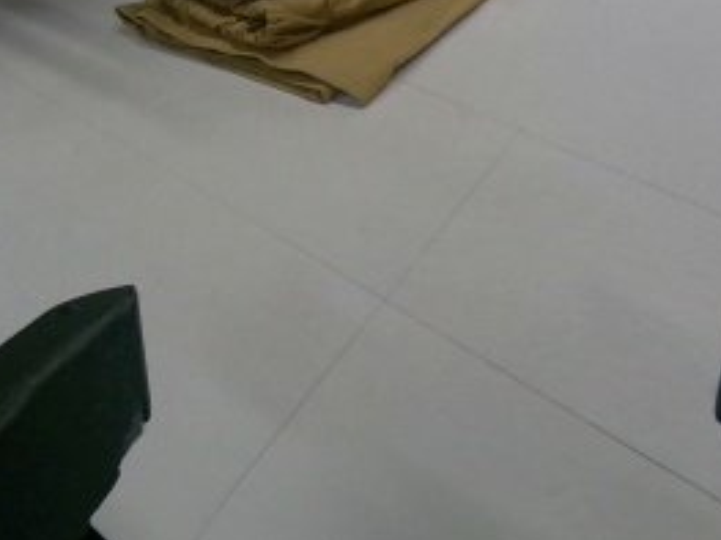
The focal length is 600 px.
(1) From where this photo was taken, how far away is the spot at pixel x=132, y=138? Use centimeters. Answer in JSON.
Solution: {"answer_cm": 26.0}
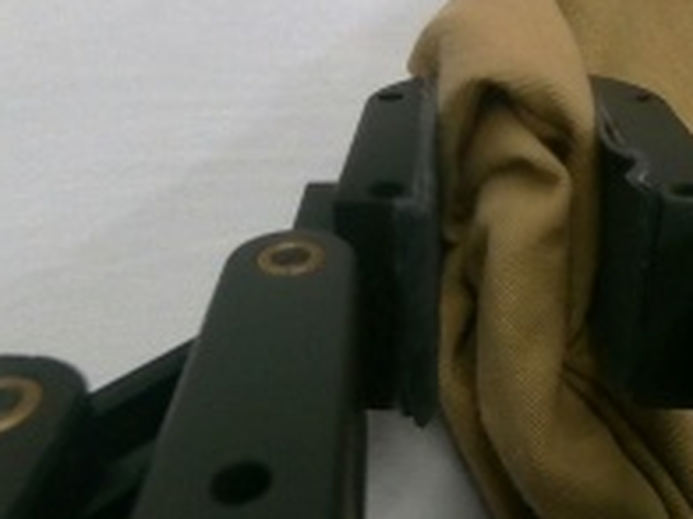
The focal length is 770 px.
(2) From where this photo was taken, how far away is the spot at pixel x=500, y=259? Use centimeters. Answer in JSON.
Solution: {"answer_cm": 8.1}
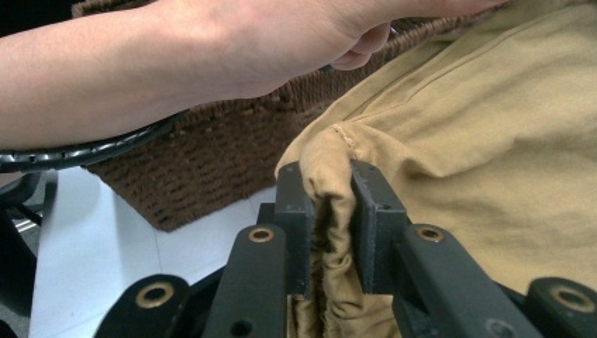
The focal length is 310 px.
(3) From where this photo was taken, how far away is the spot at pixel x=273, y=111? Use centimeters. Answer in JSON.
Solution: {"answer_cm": 23.1}
